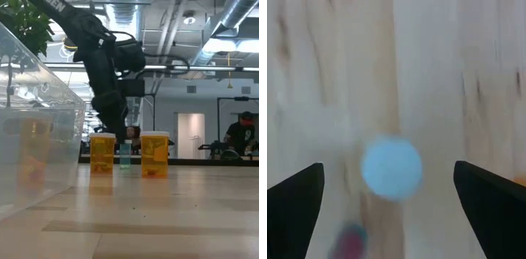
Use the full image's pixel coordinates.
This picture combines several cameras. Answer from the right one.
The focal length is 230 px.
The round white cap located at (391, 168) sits 8 mm from the gripper's fingertips.
